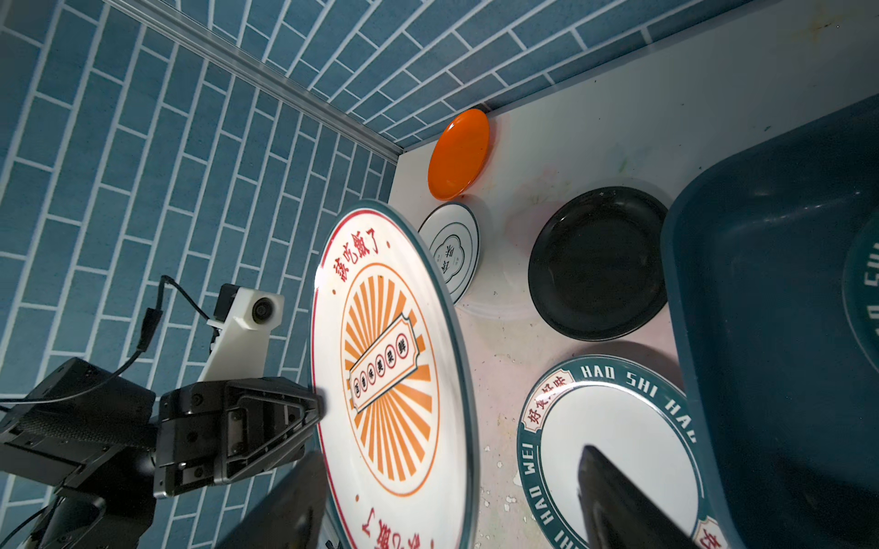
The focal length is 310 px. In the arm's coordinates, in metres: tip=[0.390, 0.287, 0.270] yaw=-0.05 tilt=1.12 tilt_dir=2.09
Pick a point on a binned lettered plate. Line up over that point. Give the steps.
Binned lettered plate: at (389, 355)
Where the gripper would land: (478, 459)
Offset right in the picture ~ -0.060 m
Offset up in the picture ~ 0.041 m
Picture right, in the arm's axes = (cos(yaw), sin(yaw)) = (cos(-0.05), sin(-0.05)) = (0.999, -0.050)
Picture up, in the arm's axes = (-sin(yaw), cos(yaw)) = (0.050, 0.999)
Move = offset right * picture right + offset up * picture up = -0.060 * (0.999, -0.050) + 0.041 * (0.050, 0.999) = (-0.058, 0.044) m
Goal = tip + move = (0.390, 0.287) + (-0.058, 0.044) = (0.332, 0.331) m
Distance to move = sqrt((-0.058)**2 + 0.044**2) = 0.073 m
Lined up before the move (within 0.02 m)? 0.073 >= 0.02, so no
